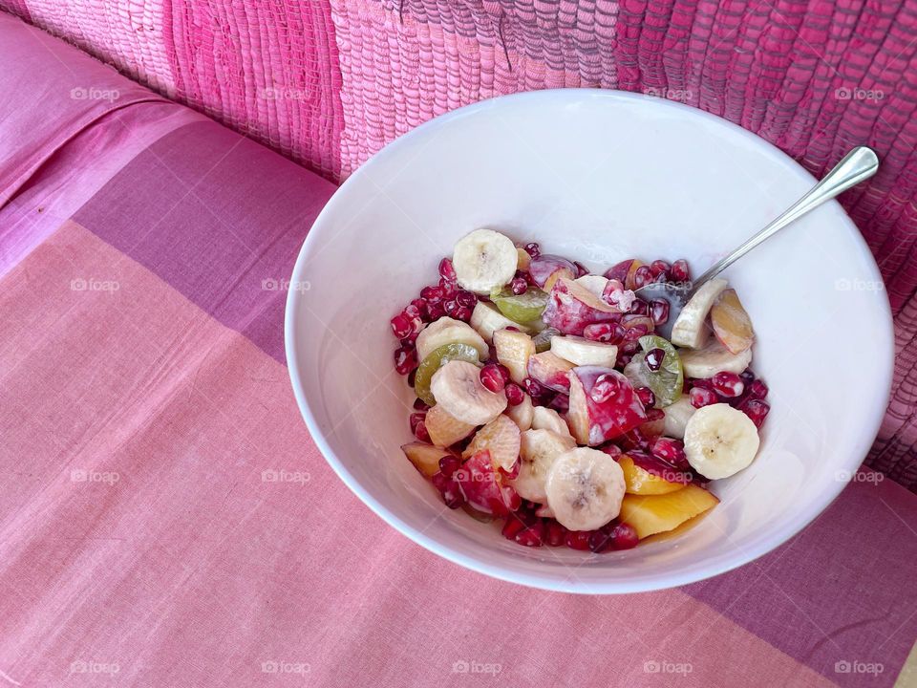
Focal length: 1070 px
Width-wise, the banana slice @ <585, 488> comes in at 3.1 centimeters.
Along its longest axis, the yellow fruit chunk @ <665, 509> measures 3.8 centimeters.
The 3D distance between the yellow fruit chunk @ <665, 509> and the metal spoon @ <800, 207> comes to 12.5 centimeters.
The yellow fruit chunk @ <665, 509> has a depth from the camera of 40.5 centimeters.
